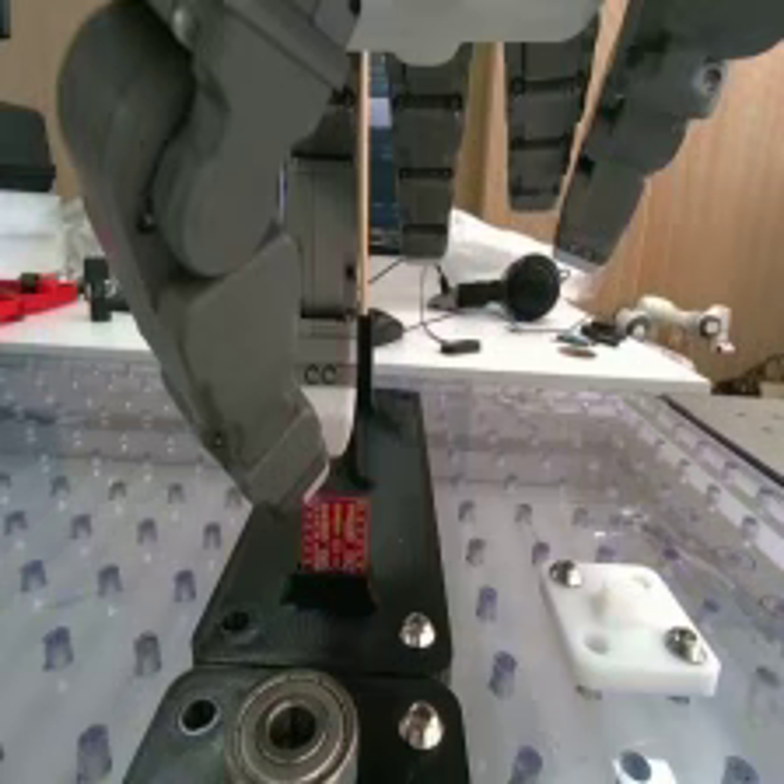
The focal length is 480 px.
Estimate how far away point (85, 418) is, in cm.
26.8
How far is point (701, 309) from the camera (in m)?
2.682
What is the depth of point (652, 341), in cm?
242.8
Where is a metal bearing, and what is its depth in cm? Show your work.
Location: (295, 729)
Edges: (232, 728), (355, 728)
Apparent span = 355 - 232 = 123 px
Physical span ≈ 2.2 cm
Depth = focal length * physical span / apparent span = 480 * 2.2 / 123 = 8.6 cm
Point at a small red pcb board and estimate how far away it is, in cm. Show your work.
Location: (337, 530)
Edges: (302, 533), (369, 533)
Apparent span = 369 - 302 = 67 px
Physical span ≈ 2.0 cm
Depth = focal length * physical span / apparent span = 480 * 2.0 / 67 = 14.3 cm
